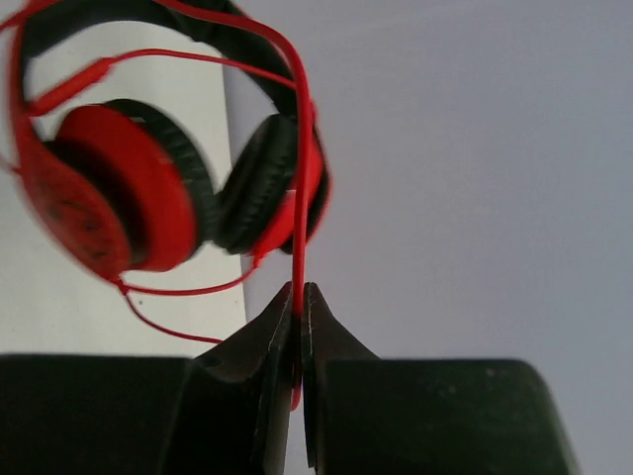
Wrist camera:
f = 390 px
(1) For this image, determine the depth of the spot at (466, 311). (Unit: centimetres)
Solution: About 55.8 cm from the camera.
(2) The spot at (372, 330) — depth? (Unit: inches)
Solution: 24.9 in.
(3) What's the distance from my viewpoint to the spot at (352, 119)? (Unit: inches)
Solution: Around 22.7 in.
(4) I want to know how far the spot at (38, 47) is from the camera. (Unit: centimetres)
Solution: I'd estimate 20.1 cm.
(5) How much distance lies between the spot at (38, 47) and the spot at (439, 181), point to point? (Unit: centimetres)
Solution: That's roughly 46.4 cm.
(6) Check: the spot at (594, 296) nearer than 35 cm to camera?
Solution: No
